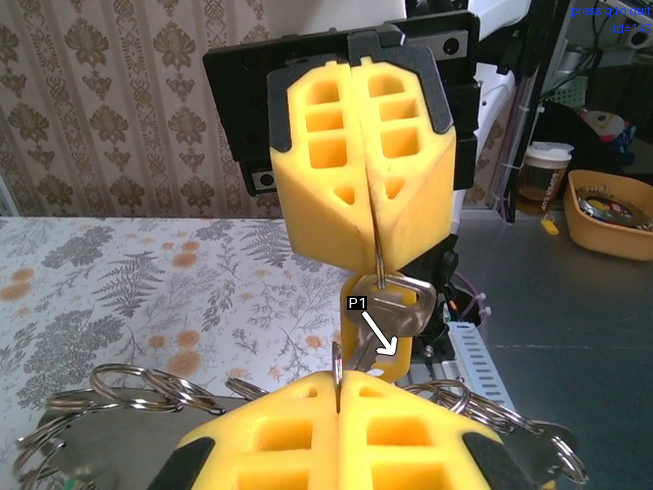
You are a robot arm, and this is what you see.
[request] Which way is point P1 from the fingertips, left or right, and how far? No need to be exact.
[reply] 17 mm to the right
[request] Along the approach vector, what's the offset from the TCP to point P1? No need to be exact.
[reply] about 23 mm
